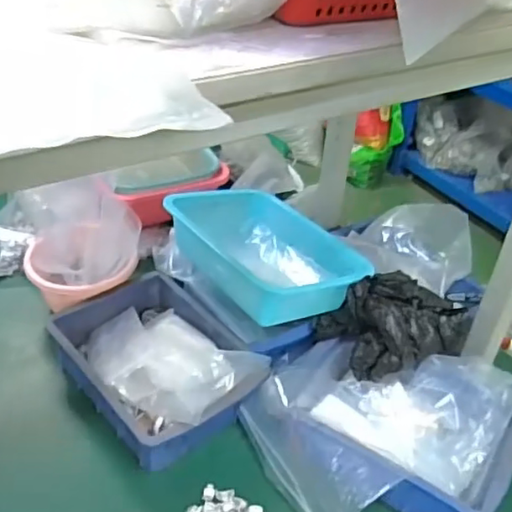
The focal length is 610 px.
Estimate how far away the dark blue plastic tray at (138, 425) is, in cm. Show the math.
Opposite edges: (99, 296), (214, 434)
Actual size: about 22.1 cm
Apparent size = sqrt((214 - 99)^2 + (434 - 296)^2) = 180 px
Depth = focal length * actual size / apparent size = 610 * 22.1 / 180 = 74.9 cm
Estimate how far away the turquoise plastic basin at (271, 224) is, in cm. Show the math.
Opposite edges: (199, 192), (332, 311)
Actual size: about 24.4 cm
Apparent size = sqrt((332 - 199)^2 + (311 - 192)^2) = 178 px
Depth = focal length * actual size / apparent size = 610 * 24.4 / 178 = 83.6 cm
